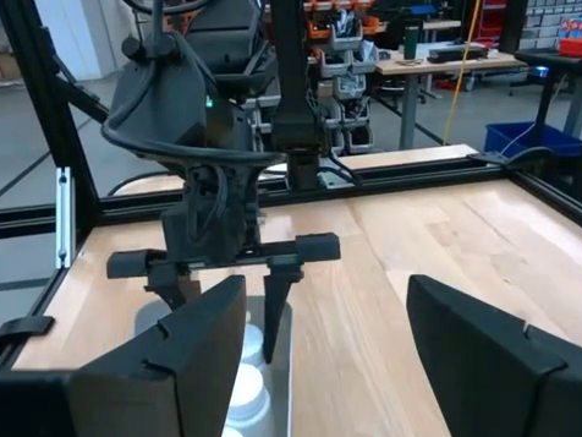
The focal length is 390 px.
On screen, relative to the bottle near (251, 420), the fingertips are higher.
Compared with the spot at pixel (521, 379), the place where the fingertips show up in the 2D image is higher.
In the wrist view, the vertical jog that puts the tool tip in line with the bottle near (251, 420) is 0.169 m down.
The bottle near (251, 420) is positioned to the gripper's left.
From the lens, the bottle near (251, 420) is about 0.272 m away.
